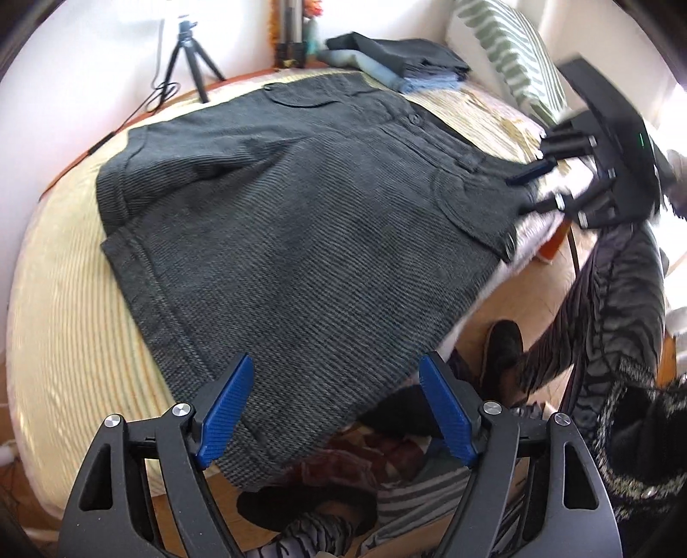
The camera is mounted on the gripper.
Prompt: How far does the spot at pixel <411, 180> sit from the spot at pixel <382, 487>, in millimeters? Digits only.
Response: 396

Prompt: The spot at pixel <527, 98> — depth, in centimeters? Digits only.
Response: 46.9

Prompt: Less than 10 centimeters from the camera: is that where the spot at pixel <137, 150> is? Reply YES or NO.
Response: NO

